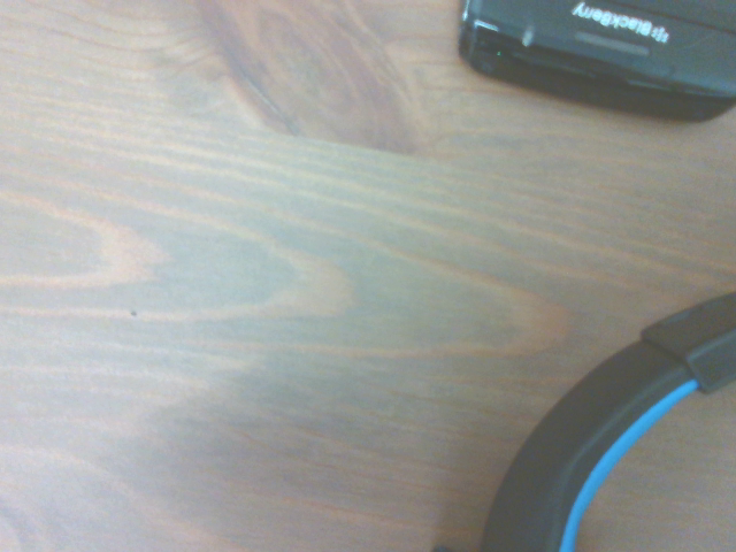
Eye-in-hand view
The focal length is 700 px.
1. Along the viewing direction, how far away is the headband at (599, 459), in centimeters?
Somewhere near 11.5 cm.
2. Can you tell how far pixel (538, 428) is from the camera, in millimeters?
131 mm, roughly.
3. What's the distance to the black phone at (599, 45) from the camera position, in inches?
That's 5.3 in.
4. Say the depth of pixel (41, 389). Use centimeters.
It's about 14.0 cm away.
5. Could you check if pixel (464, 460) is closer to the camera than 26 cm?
Yes.
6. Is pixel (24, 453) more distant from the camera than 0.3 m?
No.
